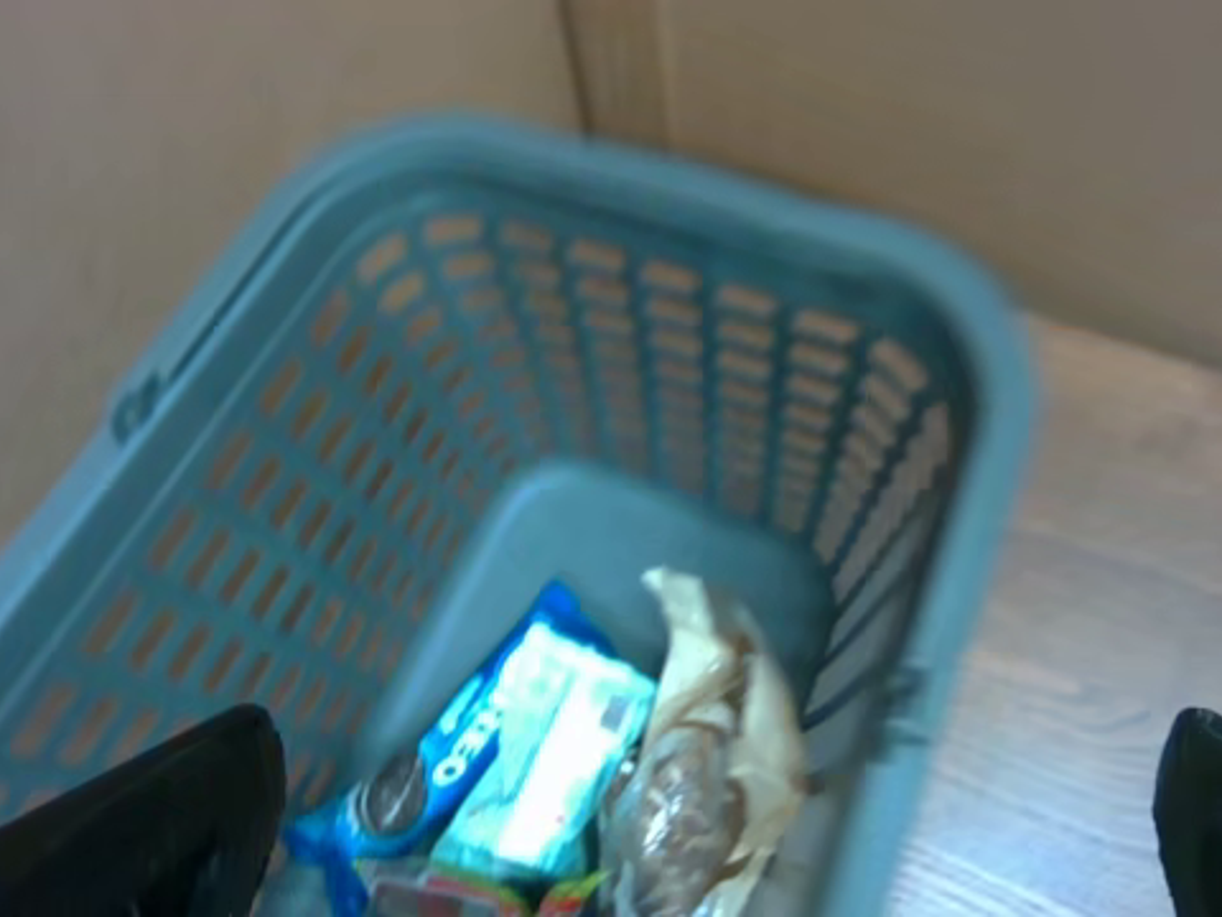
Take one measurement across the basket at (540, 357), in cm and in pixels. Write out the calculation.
Physical size ≈ 32.3 cm
Edge pixels: (57, 488), (998, 534)
Size in the image = sqrt((998 - 57)^2 + (534 - 488)^2) = 942 px
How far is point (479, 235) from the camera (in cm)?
38.2
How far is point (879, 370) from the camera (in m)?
0.334
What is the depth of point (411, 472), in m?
0.457
